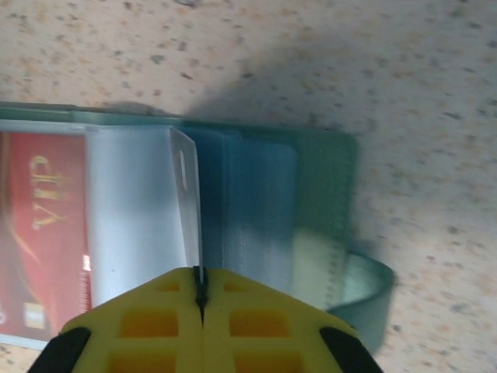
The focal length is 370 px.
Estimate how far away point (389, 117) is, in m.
0.12
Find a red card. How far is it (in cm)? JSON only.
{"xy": [26, 176], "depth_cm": 14.2}
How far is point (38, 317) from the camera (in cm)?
15.1
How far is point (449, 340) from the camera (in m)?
0.13
